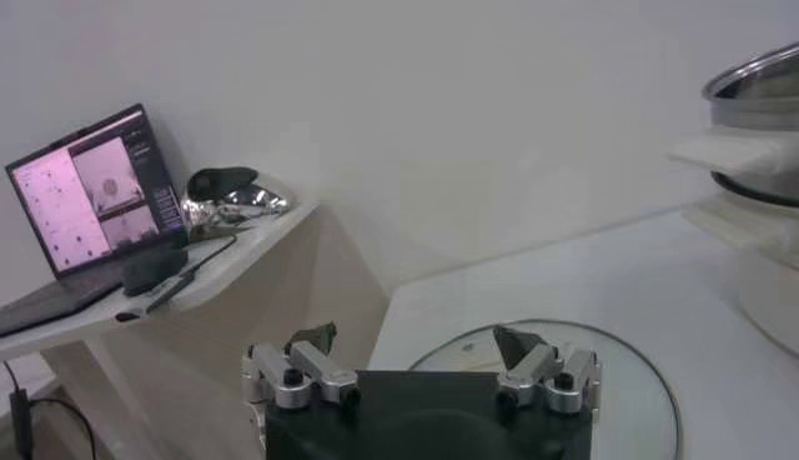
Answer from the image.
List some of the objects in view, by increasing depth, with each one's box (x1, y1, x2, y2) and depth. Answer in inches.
1. round glass lid: [411, 320, 682, 460]; 13.7 in
2. shiny silver object: [703, 42, 799, 130]; 15.2 in
3. shiny silver object: [181, 172, 295, 229]; 27.1 in
4. laptop: [0, 105, 186, 336]; 30.1 in

